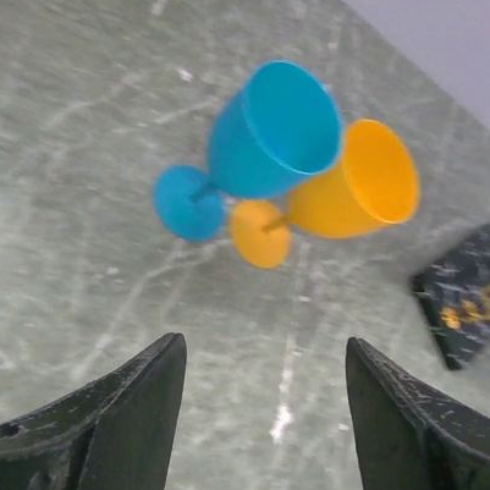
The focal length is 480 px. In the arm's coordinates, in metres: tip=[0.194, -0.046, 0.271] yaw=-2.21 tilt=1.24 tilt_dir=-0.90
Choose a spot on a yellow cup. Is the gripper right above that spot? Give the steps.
Yellow cup: pixel (331, 196)
Spot straight below the gripper: (64, 390)
Error right in the image ≈ 0.137 m
Error up in the image ≈ 0.141 m
Image right, in the arm's axes = (cos(yaw), sin(yaw)) = (cos(-2.21), sin(-2.21)) = (-0.597, -0.803)
Image up, in the arm's axes = (-sin(yaw), cos(yaw)) = (0.803, -0.597)
Move = error right × image right + error up × image up = 0.137 × (-0.597, -0.803) + 0.141 × (0.803, -0.597) = (0.031, -0.194) m
New position = tip + move = (0.194, -0.046) + (0.031, -0.194) = (0.225, -0.240) m
Length of the move = √(0.031² + (-0.194)²) = 0.196 m
Lined up (within 0.02 m)? 0.196 ≥ 0.02, so no
